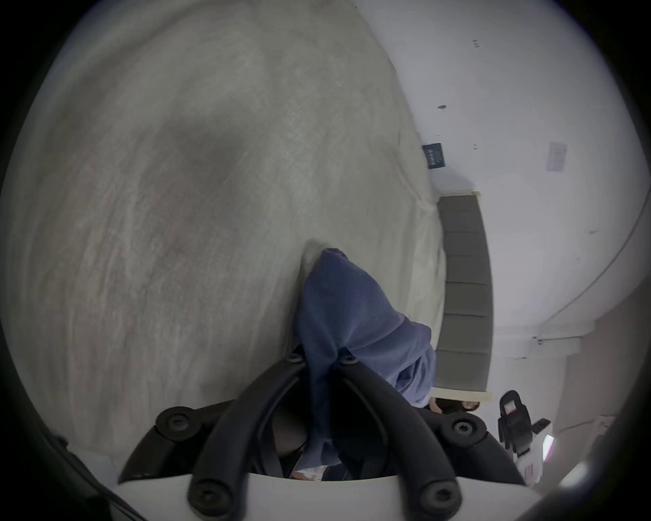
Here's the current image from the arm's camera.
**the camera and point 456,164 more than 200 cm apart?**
No.

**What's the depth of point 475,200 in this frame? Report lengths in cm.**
About 94.2 cm.

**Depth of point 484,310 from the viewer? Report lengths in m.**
About 0.641 m.

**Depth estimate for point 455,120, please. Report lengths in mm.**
About 691 mm.

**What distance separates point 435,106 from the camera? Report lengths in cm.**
About 67.2 cm.

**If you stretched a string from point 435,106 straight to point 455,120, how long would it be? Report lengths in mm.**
About 138 mm.

